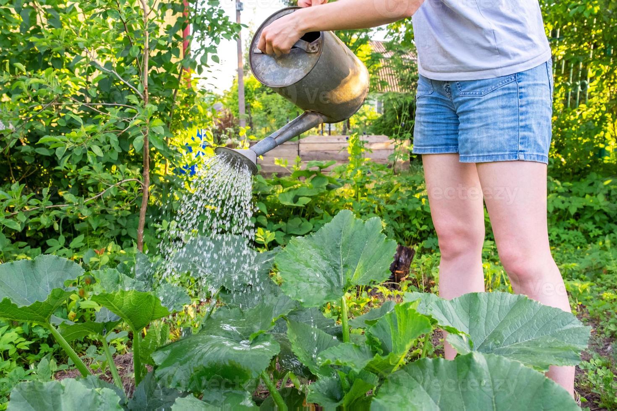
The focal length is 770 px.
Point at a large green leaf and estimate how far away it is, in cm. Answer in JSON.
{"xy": [509, 328], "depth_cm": 167.5}
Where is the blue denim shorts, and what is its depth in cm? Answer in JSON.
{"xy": [487, 116], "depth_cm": 189.9}
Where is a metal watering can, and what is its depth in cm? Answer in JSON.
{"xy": [306, 85], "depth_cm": 213.1}
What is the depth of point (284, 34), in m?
1.962
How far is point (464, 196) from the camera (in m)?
2.096
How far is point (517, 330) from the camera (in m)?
1.667
